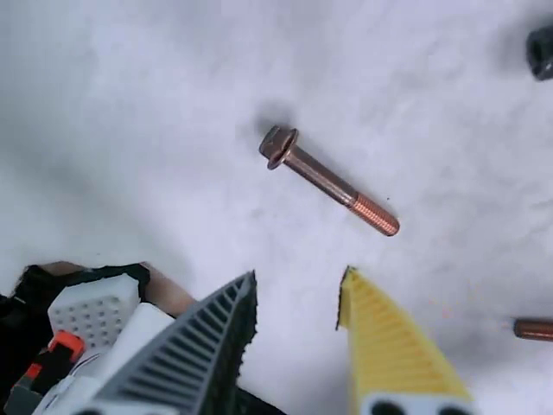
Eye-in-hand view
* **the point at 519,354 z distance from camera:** 0.222 m
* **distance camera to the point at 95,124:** 0.182 m
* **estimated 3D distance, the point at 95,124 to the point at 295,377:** 0.193 m
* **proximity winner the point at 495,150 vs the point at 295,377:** the point at 495,150
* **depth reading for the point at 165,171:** 0.190 m
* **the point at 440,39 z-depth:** 0.147 m
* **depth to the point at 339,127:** 0.169 m
